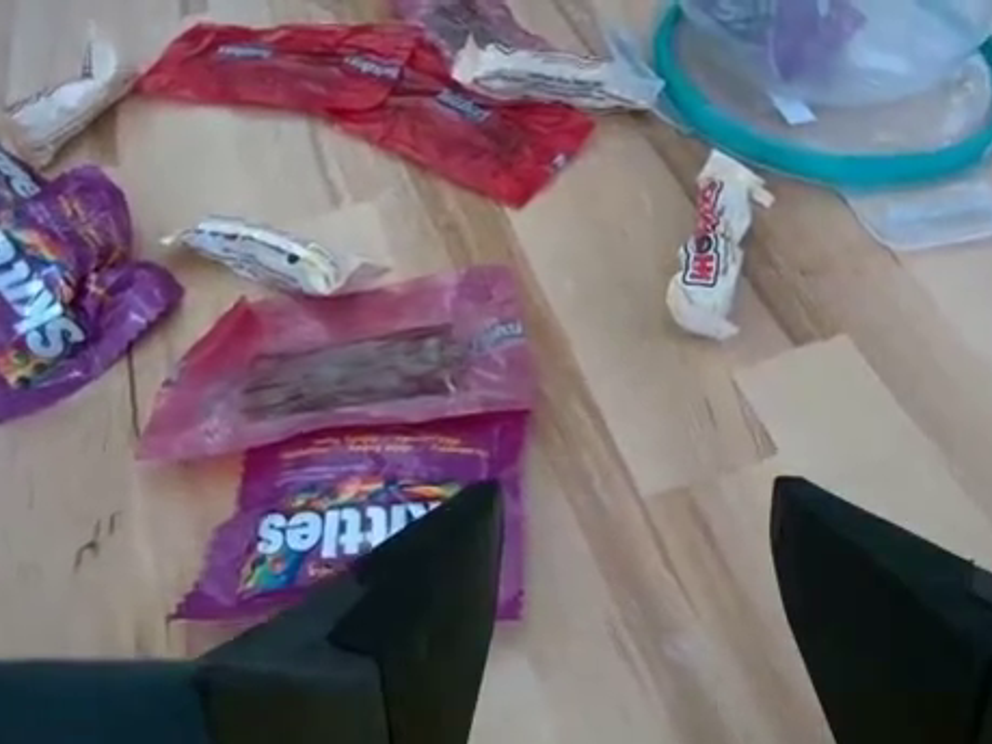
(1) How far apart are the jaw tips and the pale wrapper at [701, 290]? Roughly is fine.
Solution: 126 millimetres
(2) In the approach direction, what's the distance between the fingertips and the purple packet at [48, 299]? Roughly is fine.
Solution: 104 millimetres
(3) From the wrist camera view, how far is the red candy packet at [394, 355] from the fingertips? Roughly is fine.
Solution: 122 millimetres
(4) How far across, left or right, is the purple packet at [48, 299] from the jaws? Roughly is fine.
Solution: left by 166 millimetres
